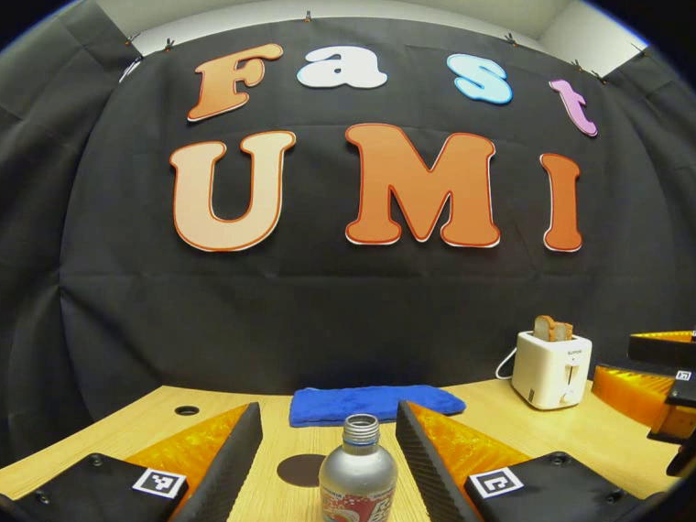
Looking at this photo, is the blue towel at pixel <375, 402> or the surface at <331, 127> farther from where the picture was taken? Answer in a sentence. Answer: The more distant is the surface at <331, 127>.
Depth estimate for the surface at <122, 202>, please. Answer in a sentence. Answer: That's 579 millimetres.
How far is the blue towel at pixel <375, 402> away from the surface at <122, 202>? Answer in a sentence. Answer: I'd say 807 millimetres.
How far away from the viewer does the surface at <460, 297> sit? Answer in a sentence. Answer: I'd estimate 635 millimetres.
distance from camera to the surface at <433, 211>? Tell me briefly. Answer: 629 millimetres from the camera.
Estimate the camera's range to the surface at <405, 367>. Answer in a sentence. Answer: Its depth is about 616 millimetres.
